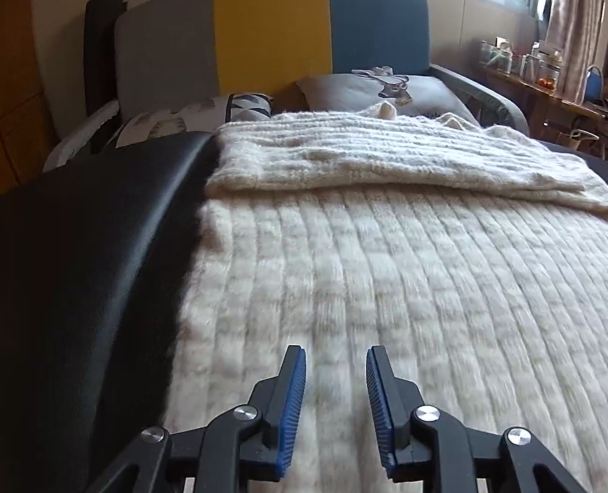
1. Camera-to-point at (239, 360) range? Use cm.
13.2
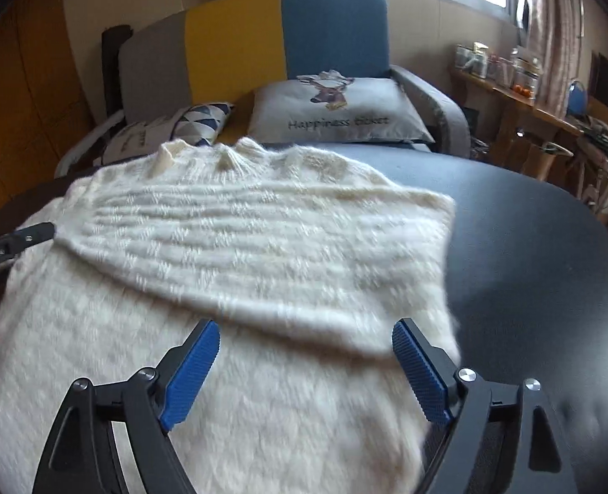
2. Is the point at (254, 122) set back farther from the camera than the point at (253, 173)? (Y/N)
Y
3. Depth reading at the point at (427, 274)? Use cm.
13.2
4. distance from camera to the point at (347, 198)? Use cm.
19.6
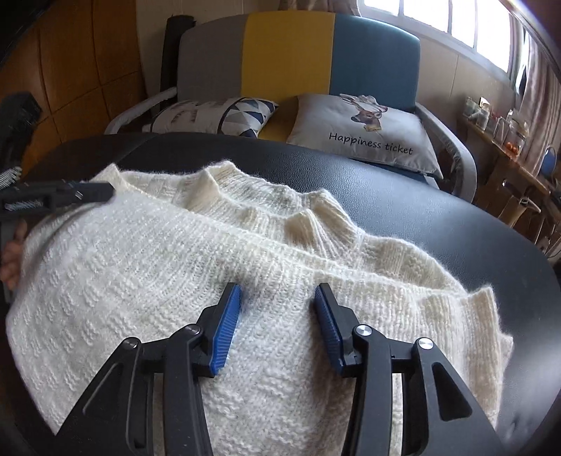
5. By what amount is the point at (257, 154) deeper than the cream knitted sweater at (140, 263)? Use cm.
15.5
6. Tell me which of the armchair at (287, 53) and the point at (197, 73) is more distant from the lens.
point at (197, 73)
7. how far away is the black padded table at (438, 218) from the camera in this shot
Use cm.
20.2
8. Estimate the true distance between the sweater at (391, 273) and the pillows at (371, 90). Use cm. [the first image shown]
80.8
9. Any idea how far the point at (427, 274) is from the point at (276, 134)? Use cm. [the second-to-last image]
64.0
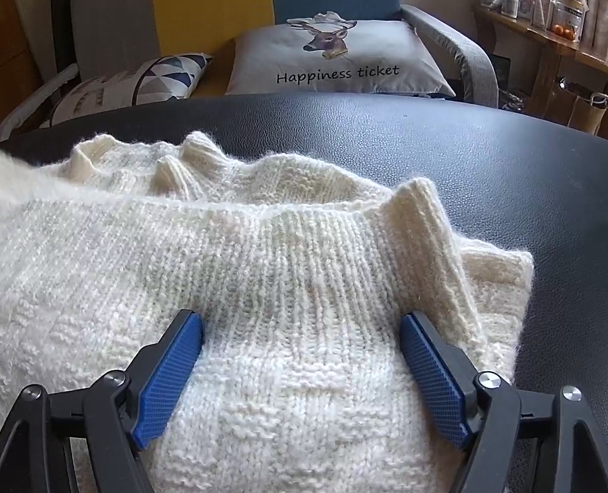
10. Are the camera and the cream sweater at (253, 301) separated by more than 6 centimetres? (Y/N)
Y
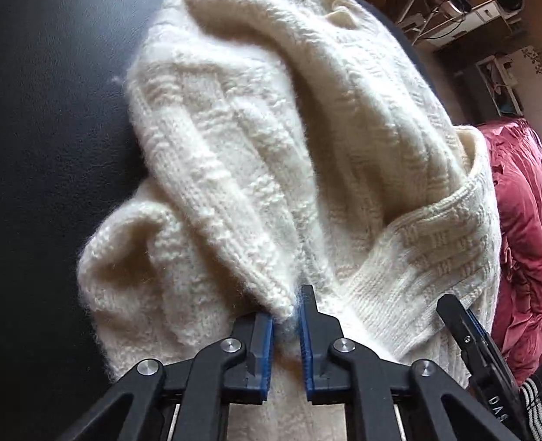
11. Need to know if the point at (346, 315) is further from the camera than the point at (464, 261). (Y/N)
N
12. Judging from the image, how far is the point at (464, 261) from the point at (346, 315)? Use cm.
12.0
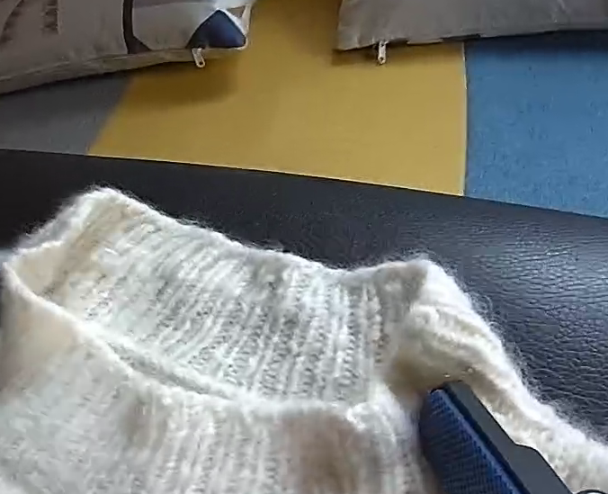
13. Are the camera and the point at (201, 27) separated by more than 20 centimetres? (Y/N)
Y
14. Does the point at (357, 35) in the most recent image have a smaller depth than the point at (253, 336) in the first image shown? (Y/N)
N
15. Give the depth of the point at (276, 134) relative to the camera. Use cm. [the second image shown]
66.2
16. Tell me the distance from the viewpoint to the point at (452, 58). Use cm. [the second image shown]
83.0
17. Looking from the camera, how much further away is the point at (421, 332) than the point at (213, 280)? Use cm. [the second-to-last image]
5.7
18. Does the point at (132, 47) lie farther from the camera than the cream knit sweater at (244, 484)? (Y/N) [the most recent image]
Y
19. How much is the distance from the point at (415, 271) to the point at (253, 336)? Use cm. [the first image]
9.8
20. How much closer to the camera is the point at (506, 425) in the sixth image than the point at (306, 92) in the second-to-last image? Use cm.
3.6
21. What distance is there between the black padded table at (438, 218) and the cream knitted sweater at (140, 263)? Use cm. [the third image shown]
29.5
